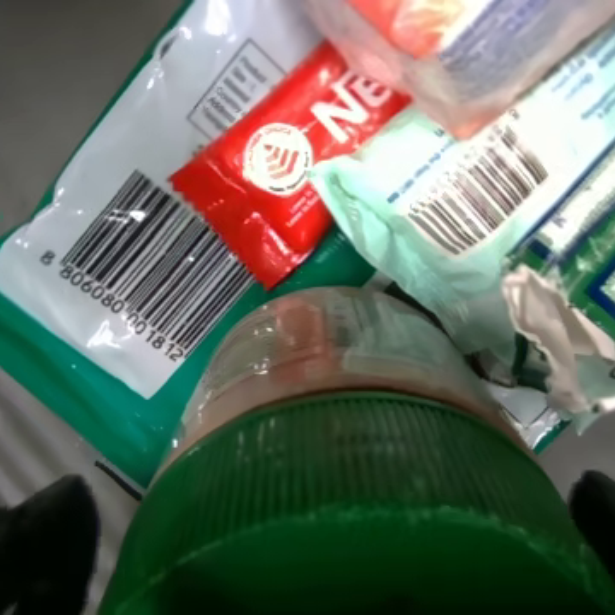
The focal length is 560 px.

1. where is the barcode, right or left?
left
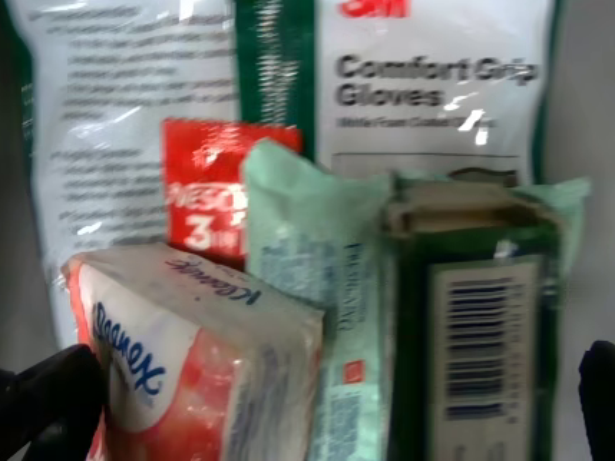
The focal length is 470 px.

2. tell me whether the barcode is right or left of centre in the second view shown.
right
